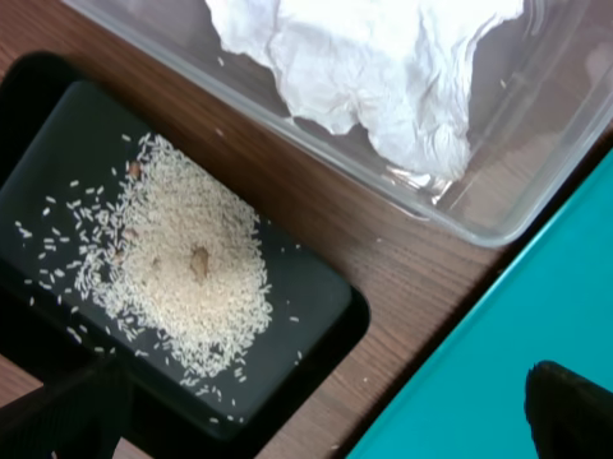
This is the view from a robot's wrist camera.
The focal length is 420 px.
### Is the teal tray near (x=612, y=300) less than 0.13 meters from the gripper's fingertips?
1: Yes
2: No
2

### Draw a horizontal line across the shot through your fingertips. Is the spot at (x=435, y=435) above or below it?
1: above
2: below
2

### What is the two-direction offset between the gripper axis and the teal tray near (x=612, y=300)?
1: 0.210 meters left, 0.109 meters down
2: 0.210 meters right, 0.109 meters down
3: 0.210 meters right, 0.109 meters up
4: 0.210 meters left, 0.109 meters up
2

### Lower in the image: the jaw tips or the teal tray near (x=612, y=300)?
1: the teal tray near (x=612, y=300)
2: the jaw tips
2

